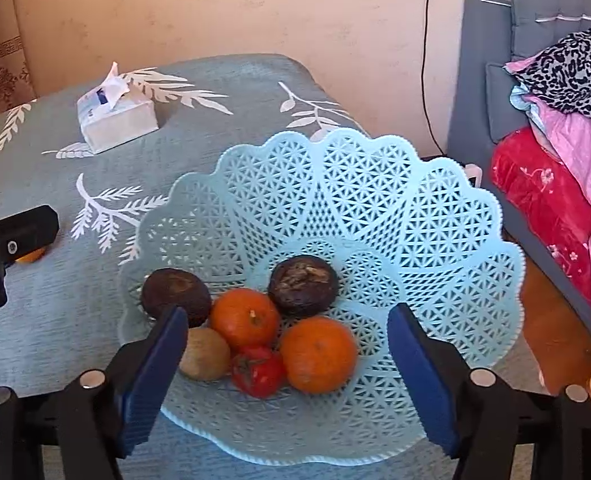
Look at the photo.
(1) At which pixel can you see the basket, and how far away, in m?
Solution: (345, 189), 0.252 m
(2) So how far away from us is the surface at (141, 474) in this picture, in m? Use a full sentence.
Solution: By my estimate, the surface at (141, 474) is 0.136 m from the camera.
